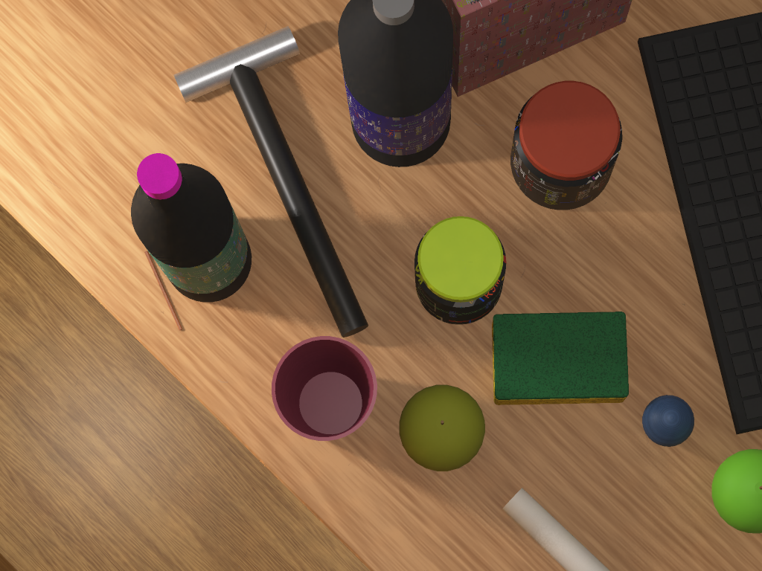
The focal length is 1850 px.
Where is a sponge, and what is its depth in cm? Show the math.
Location: (559, 358)
Endpoints: (493, 359), (627, 357)
Apparent size = sqrt((627 - 493)^2 + (359 - 357)^2) = 134 px
Physical size ≈ 11.2 cm
Depth = focal length * physical size / apparent size = 1850 * 11.2 / 134 = 154.6 cm
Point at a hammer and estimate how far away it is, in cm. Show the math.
Location: (279, 160)
Endpoints: (231, 50), (352, 333)
Apparent size = sqrt((352 - 231)^2 + (333 - 50)^2) = 308 px
Physical size ≈ 27.4 cm
Depth = focal length * physical size / apparent size = 1850 * 27.4 / 308 = 164.6 cm
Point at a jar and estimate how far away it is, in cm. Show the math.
Location: (459, 270)
Endpoints: (414, 270), (504, 270)
Apparent size = 504 - 414 = 90 px
Physical size ≈ 7.4 cm
Depth = focal length * physical size / apparent size = 1850 * 7.4 / 90 = 152.1 cm
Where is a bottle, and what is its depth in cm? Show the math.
Location: (397, 76)
Endpoints: (344, 83), (451, 83)
Apparent size = 451 - 344 = 107 px
Physical size ≈ 8.5 cm
Depth = focal length * physical size / apparent size = 1850 * 8.5 / 107 = 147.0 cm
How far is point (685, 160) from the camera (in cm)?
160.1
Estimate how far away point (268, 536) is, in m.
2.275
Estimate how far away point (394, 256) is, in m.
1.610
